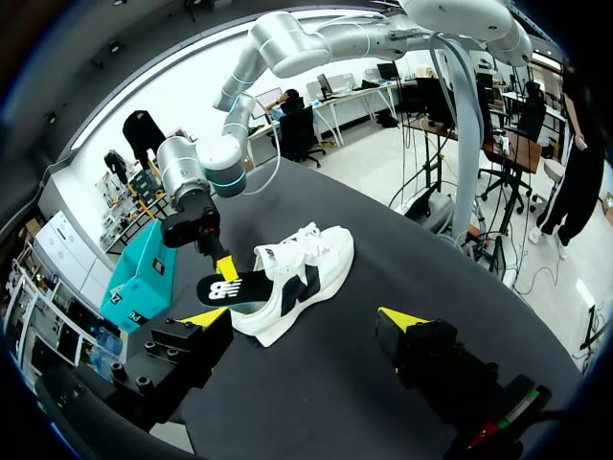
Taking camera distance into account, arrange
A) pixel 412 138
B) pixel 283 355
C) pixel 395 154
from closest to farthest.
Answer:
pixel 283 355, pixel 395 154, pixel 412 138

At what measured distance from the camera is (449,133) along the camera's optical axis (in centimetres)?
71.2

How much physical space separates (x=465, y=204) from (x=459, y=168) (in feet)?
0.515

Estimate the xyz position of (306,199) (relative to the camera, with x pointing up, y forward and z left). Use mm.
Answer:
(114, 651, -4)

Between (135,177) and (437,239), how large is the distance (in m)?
3.249

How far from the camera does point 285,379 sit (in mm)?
276

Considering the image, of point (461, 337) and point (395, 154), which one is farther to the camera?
point (395, 154)

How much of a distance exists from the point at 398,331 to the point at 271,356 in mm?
315

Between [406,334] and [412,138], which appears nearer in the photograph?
[406,334]

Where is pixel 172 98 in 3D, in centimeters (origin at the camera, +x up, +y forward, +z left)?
(206.7, 203.9, 199.4)

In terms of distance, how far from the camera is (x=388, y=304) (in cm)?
31.4

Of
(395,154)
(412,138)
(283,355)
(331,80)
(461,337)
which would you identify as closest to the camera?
(461,337)

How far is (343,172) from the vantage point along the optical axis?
2.295m

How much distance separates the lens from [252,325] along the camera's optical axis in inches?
12.02

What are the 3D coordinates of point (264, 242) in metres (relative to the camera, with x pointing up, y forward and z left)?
(-0.022, 0.562, 0.112)

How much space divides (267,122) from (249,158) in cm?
77.8

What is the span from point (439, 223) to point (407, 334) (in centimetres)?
111.7

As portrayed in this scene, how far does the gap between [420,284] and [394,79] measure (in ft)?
15.478

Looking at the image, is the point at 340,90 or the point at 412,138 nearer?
the point at 412,138

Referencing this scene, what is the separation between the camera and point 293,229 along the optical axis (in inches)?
22.08

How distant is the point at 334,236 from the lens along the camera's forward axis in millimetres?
395

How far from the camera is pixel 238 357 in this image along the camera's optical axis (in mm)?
331

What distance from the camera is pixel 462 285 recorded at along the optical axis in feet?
0.895
